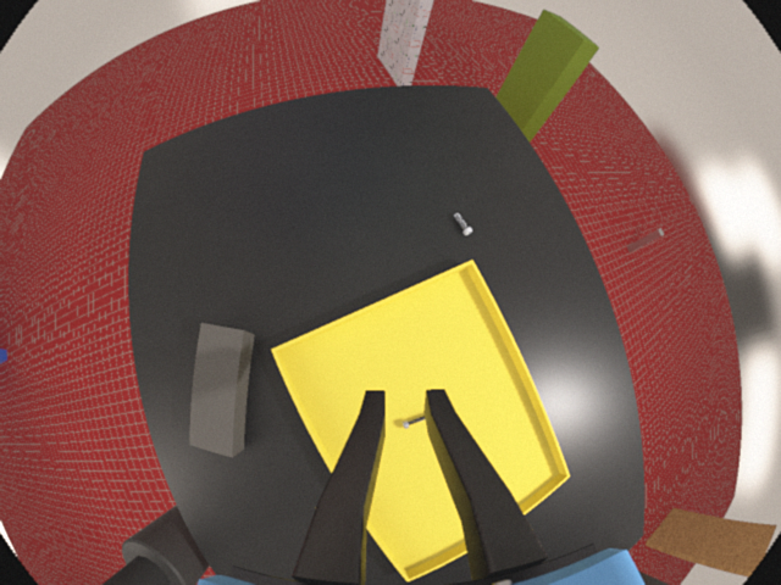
how far forward must the claw go to be level with the bolt near (463, 224)
Use a full sentence. -> Looking down the gripper's axis, the fingertips are behind the bolt near (463, 224) by 17 cm.
How much do I need to move up or down, in my own frame, to center the gripper on the bolt near (411, 422)? Use a full sentence. -> Viewed through the wrist-mounted camera, the bolt near (411, 422) is displaced vertically from the gripper's boresight by 7 cm down.
How much further along its pointing direction must the tool tip go to reach the level of point (483, 98)? Use a full sentence. -> Along the gripper's pointing direction, point (483, 98) lies ahead of the fingertips by 32 cm.
How much does the wrist need to advance for the fingertips to be even with the block near (220, 389)? Use a full sentence. -> Counting only the direction the gripper points, the block near (220, 389) is ahead of the jaw tips by 4 cm.
need to line up on the block near (220, 389), how much each way
Use a full sentence. -> You point straight at the block near (220, 389) after moving 14 cm to the left and 4 cm down.
